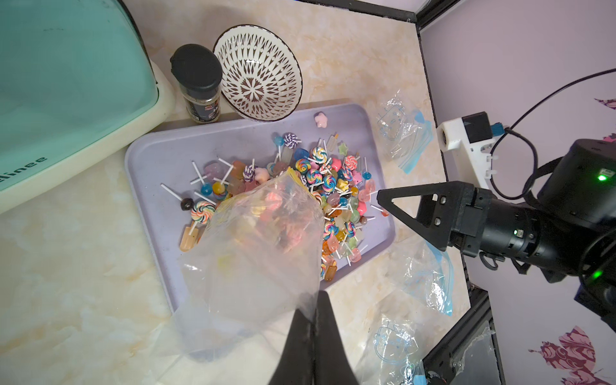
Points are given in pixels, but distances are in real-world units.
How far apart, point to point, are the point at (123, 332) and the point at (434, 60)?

0.818 m

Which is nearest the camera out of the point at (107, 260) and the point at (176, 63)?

The point at (176, 63)

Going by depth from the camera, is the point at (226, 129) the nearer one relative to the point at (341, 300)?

Yes

